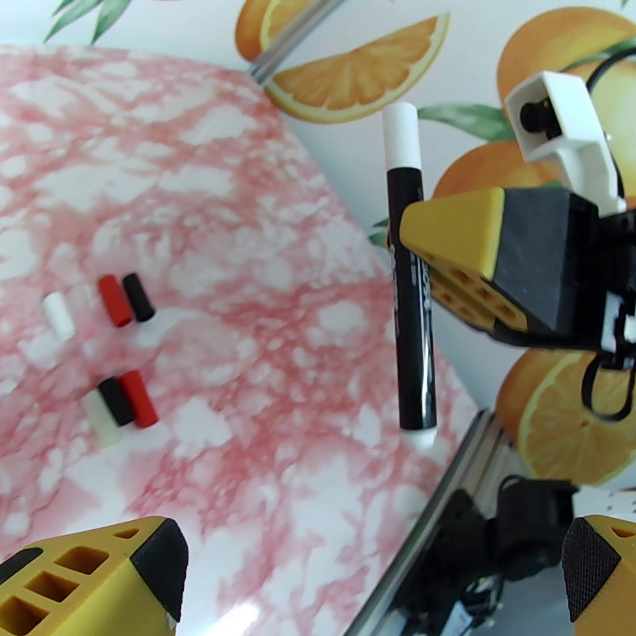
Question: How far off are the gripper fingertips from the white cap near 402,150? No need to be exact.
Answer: Approx. 15 cm

